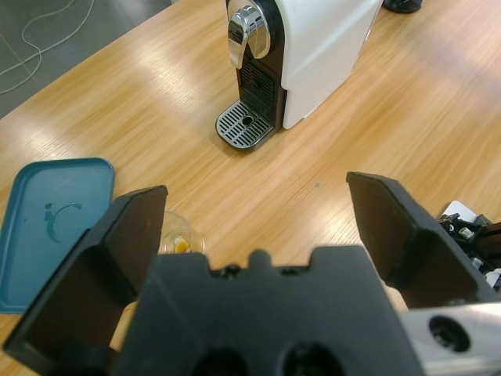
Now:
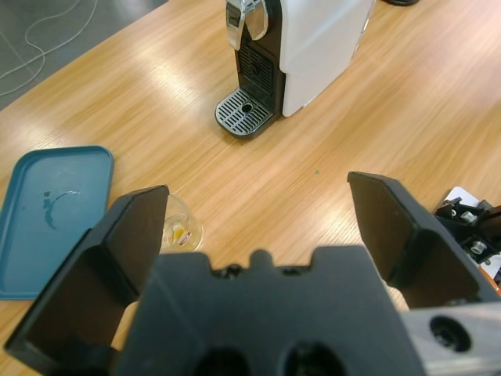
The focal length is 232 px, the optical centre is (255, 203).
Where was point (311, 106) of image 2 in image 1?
[312, 117]
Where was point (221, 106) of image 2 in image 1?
[221, 119]
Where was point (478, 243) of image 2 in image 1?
[475, 259]
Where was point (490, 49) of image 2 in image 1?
[491, 59]
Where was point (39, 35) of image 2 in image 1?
[36, 33]
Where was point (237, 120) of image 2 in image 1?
[238, 132]
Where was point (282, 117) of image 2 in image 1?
[282, 130]
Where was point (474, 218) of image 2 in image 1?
[472, 234]
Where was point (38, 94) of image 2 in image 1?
[37, 103]
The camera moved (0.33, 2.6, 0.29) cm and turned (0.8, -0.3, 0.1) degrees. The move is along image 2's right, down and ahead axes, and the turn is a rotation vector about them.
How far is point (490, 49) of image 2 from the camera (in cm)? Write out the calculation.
Match in image 1: (491, 59)
Lens distortion: too large to triangulate
Depth ≈ 45.9 cm
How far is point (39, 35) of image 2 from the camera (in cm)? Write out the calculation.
Match in image 1: (36, 33)
Lens distortion: too large to triangulate
Depth ≈ 156.1 cm
